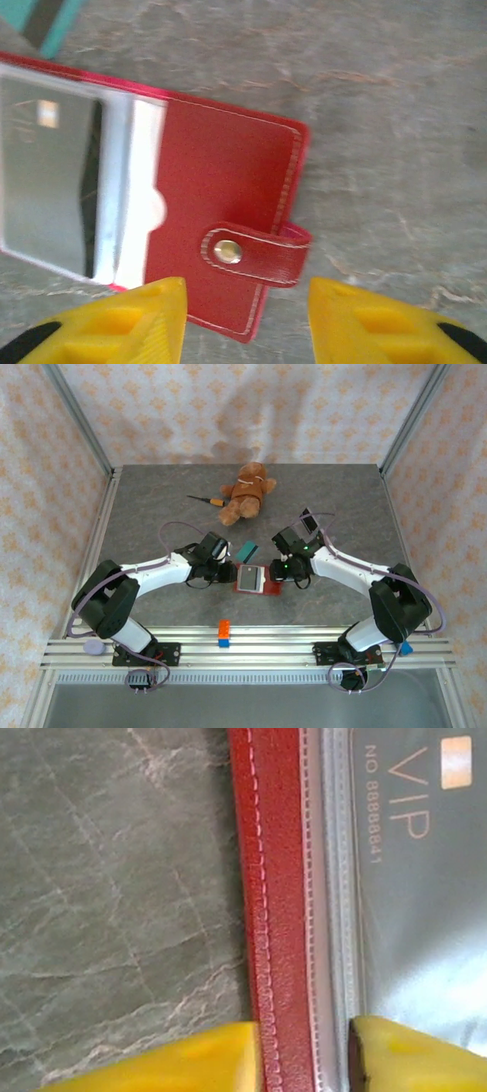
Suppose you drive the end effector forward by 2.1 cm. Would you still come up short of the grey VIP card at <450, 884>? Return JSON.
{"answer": true}
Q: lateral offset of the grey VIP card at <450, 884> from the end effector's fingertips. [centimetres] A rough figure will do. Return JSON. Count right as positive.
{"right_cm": 3}
